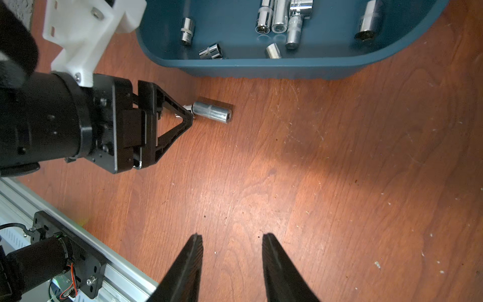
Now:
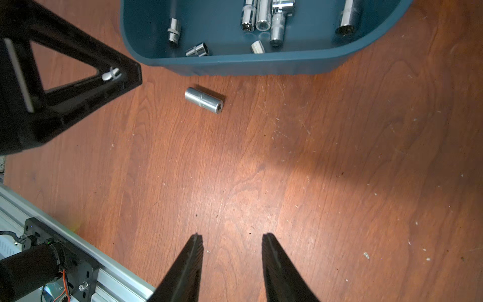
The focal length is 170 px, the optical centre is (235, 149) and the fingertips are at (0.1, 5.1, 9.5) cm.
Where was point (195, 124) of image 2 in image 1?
[206, 125]
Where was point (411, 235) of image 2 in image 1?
[425, 247]
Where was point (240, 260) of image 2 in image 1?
[248, 263]
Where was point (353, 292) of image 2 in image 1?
[362, 300]
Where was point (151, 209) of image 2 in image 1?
[159, 208]
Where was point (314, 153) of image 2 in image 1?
[327, 159]
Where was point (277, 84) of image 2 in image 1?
[291, 88]
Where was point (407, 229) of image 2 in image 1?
[421, 241]
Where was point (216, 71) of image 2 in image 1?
[230, 73]
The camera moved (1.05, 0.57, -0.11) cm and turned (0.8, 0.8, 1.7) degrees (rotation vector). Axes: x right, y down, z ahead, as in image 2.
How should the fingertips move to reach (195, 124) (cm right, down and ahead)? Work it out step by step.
In image 1: (206, 125)
Lens distortion: small
Without the rotation = (206, 125) rotated by (-0.8, -0.8, -1.7) degrees = (203, 128)
Disparity in x = 203 − 195 = 8 px, too small to triangulate
Depth ≈ 22.3 cm
Right of the camera ≈ -5.3 cm
Down from the camera ≈ -3.1 cm
Offset = (right, down, depth) − fingertips = (-5.3, -3.1, 22.3) − (0.1, 5.1, 9.5) = (-5.4, -8.2, 12.8) cm
Between the fingers? no
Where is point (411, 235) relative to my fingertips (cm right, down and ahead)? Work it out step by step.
In image 1: (425, 247)
Lens distortion: small
Without the rotation = (425, 247) rotated by (-0.8, -0.8, -1.7) degrees = (424, 243)
Disparity in x = 424 − 411 = 13 px
Pixels from centre = 424 − 235 = 189 px
Depth = (focal length × move right − pixels from centre × move ahead) ÷ disparity = (170 × 1.05 − 189 × (-0.11)) ÷ 13 = (178.5 − (-20.79)) ÷ 13 = 199.29 ÷ 13 = 15.3 cm
Right of the camera ≈ 15.9 cm
Down from the camera ≈ 7.3 cm
Offset = (right, down, depth) − fingertips = (15.9, 7.3, 15.3) − (0.1, 5.1, 9.5) = (15.8, 2.2, 5.8) cm
Between the fingers? no
